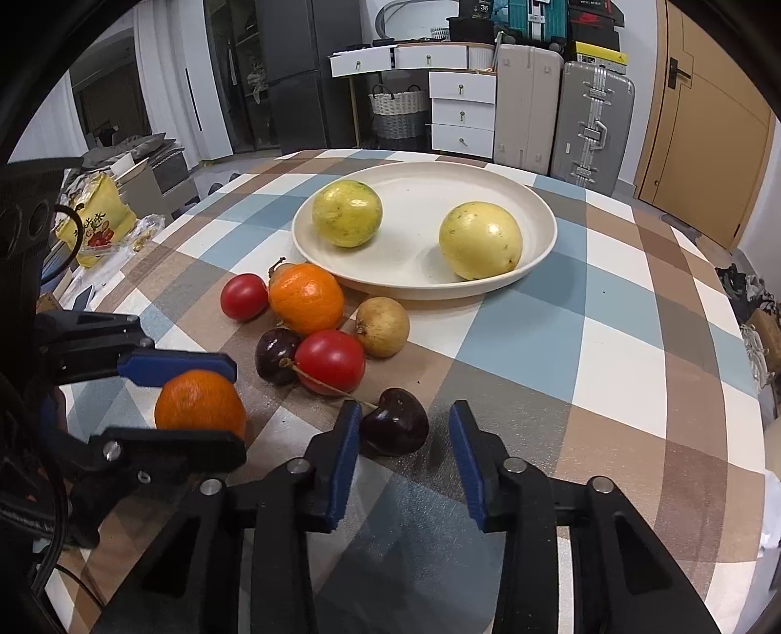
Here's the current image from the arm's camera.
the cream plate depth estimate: 7.8 in
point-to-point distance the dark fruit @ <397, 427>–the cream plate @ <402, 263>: 4.8 in
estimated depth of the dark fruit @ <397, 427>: 4.4 in
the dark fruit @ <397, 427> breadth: 0.9 in
